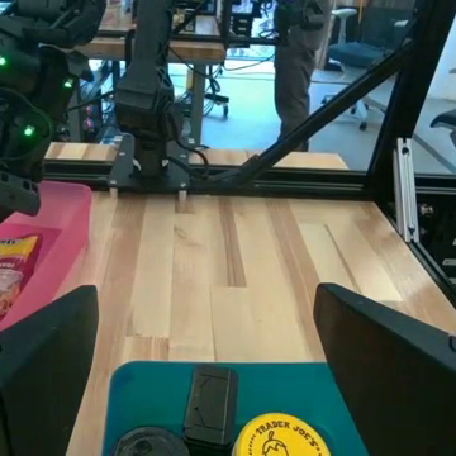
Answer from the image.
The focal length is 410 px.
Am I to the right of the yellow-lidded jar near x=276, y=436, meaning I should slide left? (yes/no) no
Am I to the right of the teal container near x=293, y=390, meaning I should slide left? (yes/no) no
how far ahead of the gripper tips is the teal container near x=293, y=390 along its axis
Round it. roughly 16 cm
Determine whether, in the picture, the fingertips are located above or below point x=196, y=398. above
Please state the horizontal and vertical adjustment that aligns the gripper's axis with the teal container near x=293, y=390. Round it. 8 cm right and 17 cm down
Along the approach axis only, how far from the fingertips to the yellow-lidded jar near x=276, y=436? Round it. roughly 7 cm
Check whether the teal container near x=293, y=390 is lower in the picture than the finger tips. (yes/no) yes
